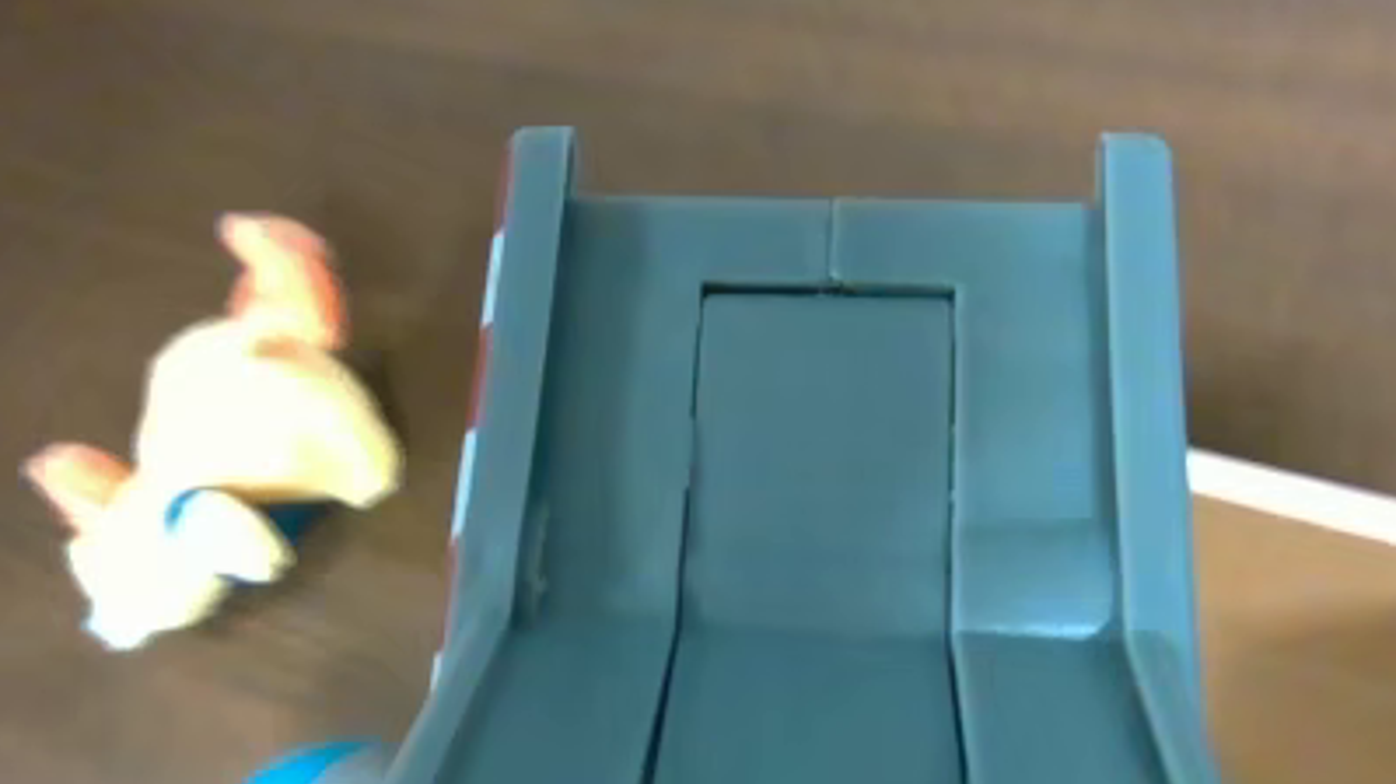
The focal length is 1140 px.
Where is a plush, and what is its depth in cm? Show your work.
Location: (264, 439)
Edge pixels: (38, 487), (345, 368)
Span in pixels = √((345 - 38)² + (487 - 368)²) = 329 px
Real span ≈ 10.8 cm
Depth = focal length × real span / span in pixels = 1140 × 10.8 / 329 = 37.4 cm
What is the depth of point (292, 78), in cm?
52.0
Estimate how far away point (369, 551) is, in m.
0.403
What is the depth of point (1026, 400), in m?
0.096
